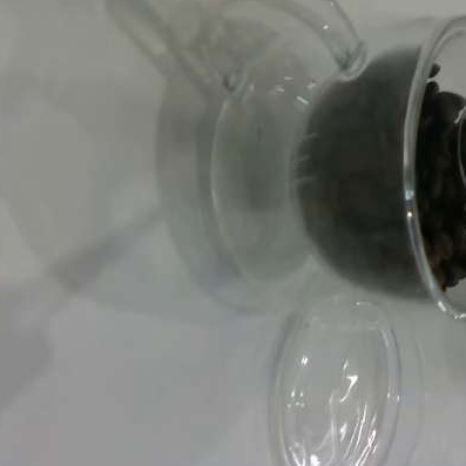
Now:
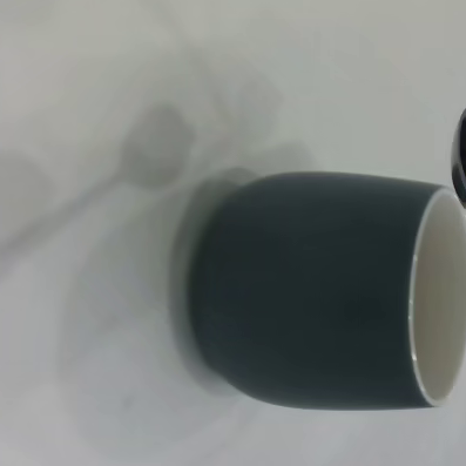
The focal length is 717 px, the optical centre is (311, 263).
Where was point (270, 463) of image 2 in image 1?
out of view
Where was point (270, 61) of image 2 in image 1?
out of view
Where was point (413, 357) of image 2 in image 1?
out of view
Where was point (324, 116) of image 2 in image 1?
out of view
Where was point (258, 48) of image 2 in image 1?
out of view
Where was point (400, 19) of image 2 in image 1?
out of view
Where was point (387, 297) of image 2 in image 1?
out of view
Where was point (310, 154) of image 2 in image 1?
out of view
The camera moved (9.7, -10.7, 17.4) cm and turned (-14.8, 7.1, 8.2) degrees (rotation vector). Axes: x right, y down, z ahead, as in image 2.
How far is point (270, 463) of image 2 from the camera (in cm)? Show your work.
Match in image 1: out of view, so can't triangulate
Depth by eye ≈ 34.0 cm
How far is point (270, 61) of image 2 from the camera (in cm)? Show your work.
Match in image 1: out of view, so can't triangulate
Depth by eye ≈ 33.1 cm
